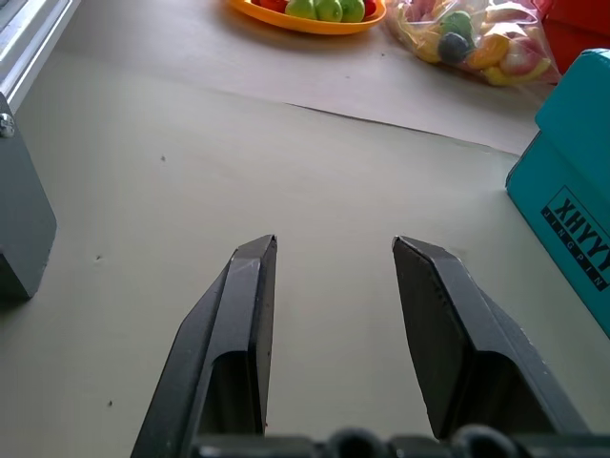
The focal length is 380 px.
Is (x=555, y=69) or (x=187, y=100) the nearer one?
(x=187, y=100)

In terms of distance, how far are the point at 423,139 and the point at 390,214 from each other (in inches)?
3.74

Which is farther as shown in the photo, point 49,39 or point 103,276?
point 49,39

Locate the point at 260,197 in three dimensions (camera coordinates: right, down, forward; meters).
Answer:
(-0.023, -0.018, 0.201)

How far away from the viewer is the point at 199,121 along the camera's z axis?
24.1 centimetres

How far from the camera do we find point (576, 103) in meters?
0.195

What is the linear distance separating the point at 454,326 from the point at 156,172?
0.580ft

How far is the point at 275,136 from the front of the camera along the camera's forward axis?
0.244 metres

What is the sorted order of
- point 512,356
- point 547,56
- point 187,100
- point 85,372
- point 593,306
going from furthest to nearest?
1. point 547,56
2. point 187,100
3. point 593,306
4. point 85,372
5. point 512,356

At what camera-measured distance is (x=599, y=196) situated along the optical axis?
18.8cm

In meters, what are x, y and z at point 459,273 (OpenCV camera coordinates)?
(0.031, 0.009, 0.074)

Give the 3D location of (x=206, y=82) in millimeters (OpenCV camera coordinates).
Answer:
(-72, -110, 278)

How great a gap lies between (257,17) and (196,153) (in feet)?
0.712

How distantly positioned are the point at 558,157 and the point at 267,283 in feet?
0.692

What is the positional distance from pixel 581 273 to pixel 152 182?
0.233 m

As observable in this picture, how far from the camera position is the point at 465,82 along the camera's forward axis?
366 mm

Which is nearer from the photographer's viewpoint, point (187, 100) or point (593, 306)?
point (593, 306)

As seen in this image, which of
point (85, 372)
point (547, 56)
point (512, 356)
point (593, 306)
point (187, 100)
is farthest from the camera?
point (547, 56)

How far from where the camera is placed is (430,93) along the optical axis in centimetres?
33.6

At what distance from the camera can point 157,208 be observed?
18.1 centimetres

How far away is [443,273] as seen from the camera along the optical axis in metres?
0.074

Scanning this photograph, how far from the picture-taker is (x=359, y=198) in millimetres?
215

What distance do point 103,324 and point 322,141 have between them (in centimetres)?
17.0
